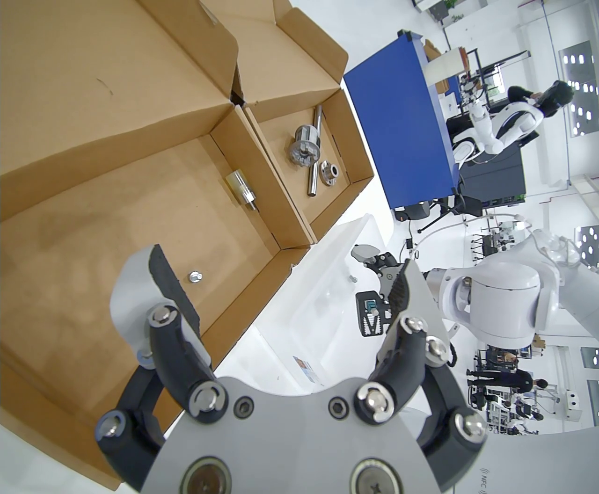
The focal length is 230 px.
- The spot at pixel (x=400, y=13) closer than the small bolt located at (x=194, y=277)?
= No
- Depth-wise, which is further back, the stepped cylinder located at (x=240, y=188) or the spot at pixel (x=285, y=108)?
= spot at pixel (x=285, y=108)
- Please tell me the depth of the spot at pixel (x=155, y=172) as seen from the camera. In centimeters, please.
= 25
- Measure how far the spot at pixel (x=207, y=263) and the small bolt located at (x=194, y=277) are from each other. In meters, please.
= 0.03
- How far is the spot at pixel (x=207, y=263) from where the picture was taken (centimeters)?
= 28
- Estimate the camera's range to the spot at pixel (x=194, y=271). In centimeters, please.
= 26
